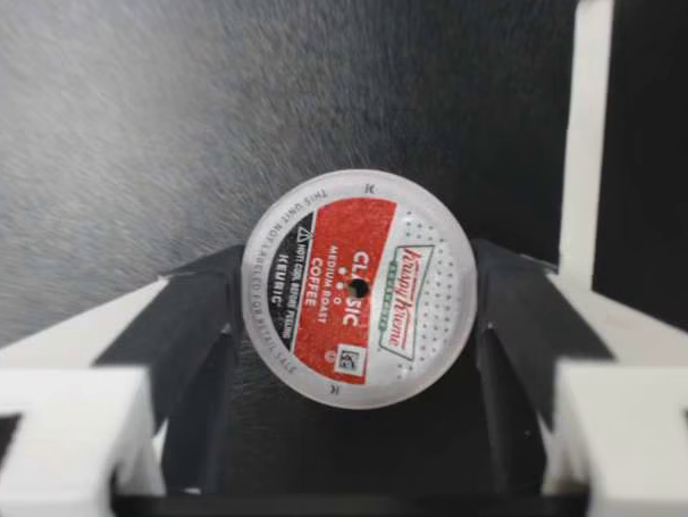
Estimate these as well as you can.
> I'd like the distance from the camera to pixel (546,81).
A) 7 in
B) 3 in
A
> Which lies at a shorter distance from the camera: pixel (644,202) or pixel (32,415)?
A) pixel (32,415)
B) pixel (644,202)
A
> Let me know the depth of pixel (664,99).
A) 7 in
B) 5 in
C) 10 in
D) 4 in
A
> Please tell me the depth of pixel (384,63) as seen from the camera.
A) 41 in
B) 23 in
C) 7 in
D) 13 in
C
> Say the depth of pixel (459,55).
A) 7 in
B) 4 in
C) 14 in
A
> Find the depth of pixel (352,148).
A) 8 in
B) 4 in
A
